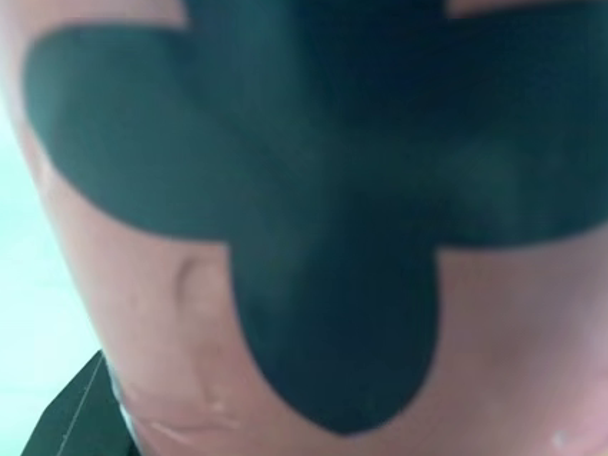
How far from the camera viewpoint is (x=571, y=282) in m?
0.048

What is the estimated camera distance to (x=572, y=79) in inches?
1.65

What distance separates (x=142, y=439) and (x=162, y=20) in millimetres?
42

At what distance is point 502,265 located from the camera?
46mm

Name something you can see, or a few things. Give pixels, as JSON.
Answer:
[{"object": "tube", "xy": [324, 252]}]

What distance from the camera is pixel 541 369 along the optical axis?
0.051 metres

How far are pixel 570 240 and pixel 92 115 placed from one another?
0.041m

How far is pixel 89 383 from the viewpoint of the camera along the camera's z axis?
0.071 meters

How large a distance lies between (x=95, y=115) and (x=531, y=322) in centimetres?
4.1

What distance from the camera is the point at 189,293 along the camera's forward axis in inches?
2.00

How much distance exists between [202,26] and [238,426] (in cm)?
3.6

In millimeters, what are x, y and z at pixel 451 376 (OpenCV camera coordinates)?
(13, 13, 50)

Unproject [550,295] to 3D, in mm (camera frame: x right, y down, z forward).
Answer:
(21, 6, 48)

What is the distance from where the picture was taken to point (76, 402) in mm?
68

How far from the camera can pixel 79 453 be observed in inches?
2.37
